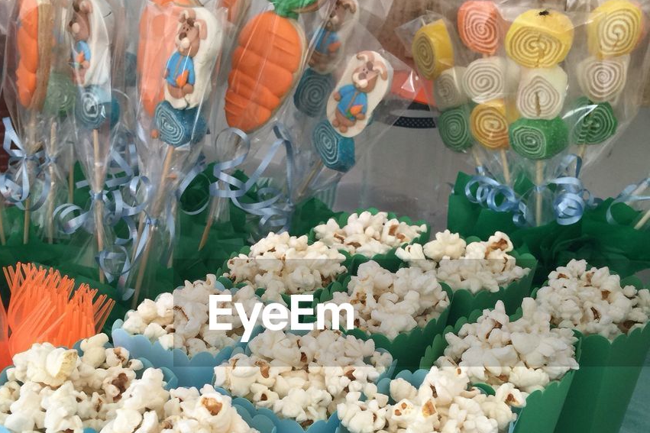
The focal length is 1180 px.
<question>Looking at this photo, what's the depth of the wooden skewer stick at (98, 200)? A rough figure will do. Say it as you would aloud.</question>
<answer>sixty-nine centimetres</answer>
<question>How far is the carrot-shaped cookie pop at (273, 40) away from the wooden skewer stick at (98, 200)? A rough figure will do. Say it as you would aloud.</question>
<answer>fourteen centimetres</answer>
